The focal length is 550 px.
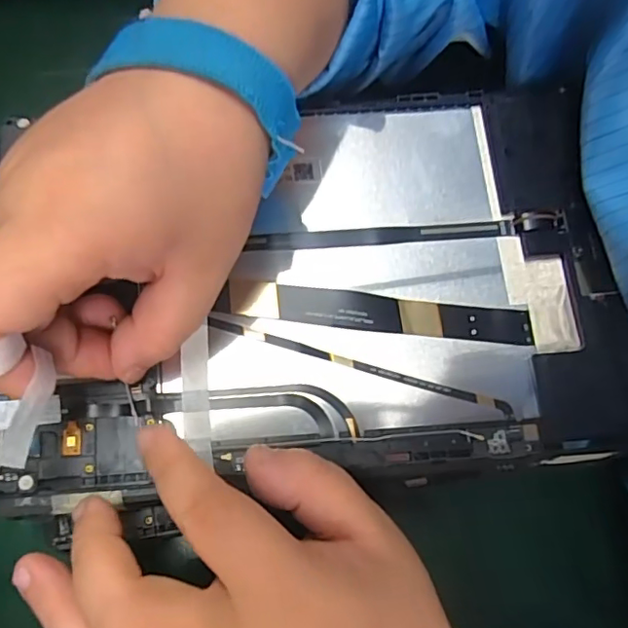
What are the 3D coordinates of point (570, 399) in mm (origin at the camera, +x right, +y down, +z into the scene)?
(89, 32, 203)

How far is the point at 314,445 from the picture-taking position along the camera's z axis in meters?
0.187

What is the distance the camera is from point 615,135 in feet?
0.650

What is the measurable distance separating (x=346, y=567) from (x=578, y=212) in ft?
0.528

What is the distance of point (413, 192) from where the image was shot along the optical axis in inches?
8.99

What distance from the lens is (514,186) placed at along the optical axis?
0.229 meters

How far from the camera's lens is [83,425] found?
180mm

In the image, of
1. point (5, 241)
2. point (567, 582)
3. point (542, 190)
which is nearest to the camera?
point (5, 241)

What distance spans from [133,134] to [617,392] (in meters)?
0.180

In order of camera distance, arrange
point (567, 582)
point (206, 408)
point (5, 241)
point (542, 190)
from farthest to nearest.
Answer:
point (567, 582)
point (542, 190)
point (206, 408)
point (5, 241)

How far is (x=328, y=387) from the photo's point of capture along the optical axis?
7.75 inches

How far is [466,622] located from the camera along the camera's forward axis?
248 mm

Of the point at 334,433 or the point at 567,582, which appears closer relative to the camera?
the point at 334,433

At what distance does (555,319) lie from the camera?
213 millimetres

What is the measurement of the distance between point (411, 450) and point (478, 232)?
90 millimetres

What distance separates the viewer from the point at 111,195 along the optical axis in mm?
137

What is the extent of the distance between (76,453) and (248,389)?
6.3 cm

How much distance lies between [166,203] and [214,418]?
0.077 meters

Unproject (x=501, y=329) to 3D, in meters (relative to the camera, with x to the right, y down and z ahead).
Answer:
(0.068, 0.008, 0.212)

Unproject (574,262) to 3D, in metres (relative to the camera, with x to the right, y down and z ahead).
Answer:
(0.096, -0.017, 0.221)

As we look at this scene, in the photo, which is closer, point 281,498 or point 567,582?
point 281,498

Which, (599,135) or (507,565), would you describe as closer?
(599,135)
